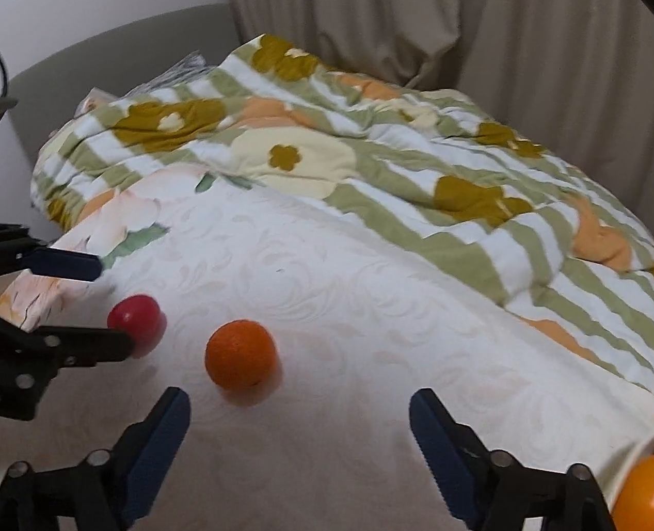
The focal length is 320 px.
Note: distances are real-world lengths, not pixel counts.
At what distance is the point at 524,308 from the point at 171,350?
0.455m

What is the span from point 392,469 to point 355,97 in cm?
90.0

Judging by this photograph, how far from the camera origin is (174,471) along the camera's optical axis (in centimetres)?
11.7

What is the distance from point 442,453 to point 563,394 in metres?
0.140

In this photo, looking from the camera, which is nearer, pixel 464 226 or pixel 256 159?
pixel 464 226

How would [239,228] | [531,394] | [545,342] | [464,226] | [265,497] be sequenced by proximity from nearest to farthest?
[265,497], [531,394], [545,342], [239,228], [464,226]

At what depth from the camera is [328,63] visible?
1141 millimetres

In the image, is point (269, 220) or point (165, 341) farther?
point (269, 220)

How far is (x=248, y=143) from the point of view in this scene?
2.108ft

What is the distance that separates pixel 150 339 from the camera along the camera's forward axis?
16.2 cm

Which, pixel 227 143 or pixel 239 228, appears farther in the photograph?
pixel 227 143

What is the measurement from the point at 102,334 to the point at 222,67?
3.414 feet

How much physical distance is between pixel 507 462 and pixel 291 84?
3.125 ft

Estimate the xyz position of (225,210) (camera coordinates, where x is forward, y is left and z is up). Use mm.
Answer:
(249, 81, 47)

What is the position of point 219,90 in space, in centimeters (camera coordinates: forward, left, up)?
(85.3, 32.0, 56.7)

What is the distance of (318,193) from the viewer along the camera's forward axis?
58.1 cm

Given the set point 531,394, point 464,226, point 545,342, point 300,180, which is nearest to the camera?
point 531,394

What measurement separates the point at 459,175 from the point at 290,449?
2.023ft

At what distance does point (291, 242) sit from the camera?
0.728 feet

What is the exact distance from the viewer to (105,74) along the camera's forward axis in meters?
0.801

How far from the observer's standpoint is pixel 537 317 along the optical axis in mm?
393

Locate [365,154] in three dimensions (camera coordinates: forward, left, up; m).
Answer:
(0.604, -0.078, 0.222)

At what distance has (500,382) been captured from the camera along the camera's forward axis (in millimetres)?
154
